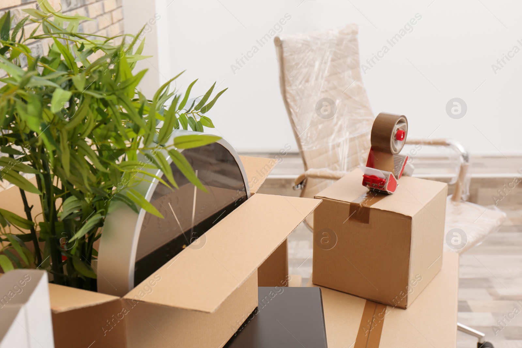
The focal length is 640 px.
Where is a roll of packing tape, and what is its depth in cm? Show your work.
Pixel: (389, 133)
Opposite edges: (383, 152), (394, 113)
Apparent size = sqrt((394 - 383)^2 + (152 - 113)^2) = 41 px
Real size ≈ 10.0 cm
Distance from the camera = focal length * real size / apparent size = 640 * 10.0 / 41 = 156.1 cm
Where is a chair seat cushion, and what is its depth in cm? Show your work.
Pixel: (469, 224)
Opposite edges: (445, 235), (501, 211)
Apparent size = sqrt((501 - 445)^2 + (235 - 211)^2) = 61 px
Real size ≈ 20.9 cm
Distance from the camera = focal length * real size / apparent size = 640 * 20.9 / 61 = 219.3 cm
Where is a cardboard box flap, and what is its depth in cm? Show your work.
Pixel: (225, 254)
Opposite edges: (153, 303), (319, 200)
Apparent size = sqrt((319 - 153)^2 + (303 - 200)^2) = 195 px
Real size ≈ 34.5 cm
Distance from the camera = focal length * real size / apparent size = 640 * 34.5 / 195 = 113.2 cm
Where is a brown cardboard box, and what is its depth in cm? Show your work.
Pixel: (379, 239)
Opposite edges: (314, 254), (443, 222)
Apparent size = sqrt((443 - 314)^2 + (254 - 222)^2) = 133 px
Real size ≈ 34.5 cm
Distance from the camera = focal length * real size / apparent size = 640 * 34.5 / 133 = 166.0 cm
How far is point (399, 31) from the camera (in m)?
2.89
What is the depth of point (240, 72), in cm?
304.9
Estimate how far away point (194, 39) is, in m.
3.02
